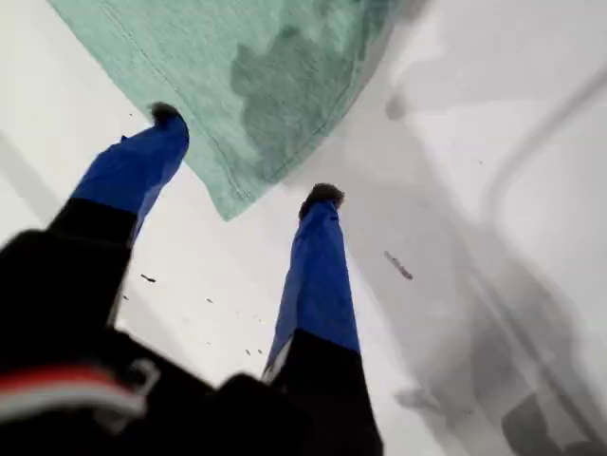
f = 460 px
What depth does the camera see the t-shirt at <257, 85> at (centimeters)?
19.0 cm

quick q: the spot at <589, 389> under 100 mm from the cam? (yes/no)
No

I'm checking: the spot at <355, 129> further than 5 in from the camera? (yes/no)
Yes

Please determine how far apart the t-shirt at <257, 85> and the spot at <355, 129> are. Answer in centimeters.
4.5 cm

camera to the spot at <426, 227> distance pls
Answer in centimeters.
18.5 cm

